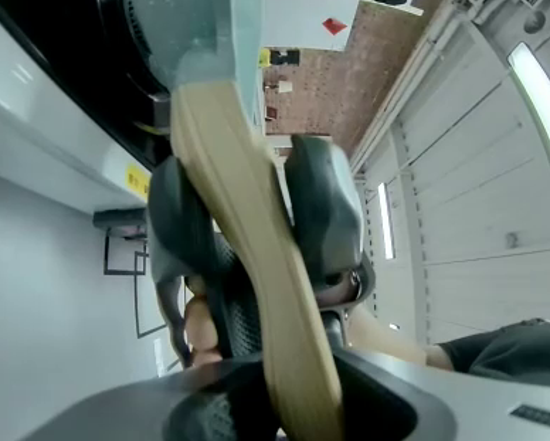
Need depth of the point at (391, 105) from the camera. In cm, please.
246.0 cm

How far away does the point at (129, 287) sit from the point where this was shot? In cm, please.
19.2 cm

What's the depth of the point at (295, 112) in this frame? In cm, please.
318.2 cm

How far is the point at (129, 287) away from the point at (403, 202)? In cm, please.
314.1 cm

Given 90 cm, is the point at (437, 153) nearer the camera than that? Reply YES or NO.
NO

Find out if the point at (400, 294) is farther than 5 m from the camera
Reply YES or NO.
NO

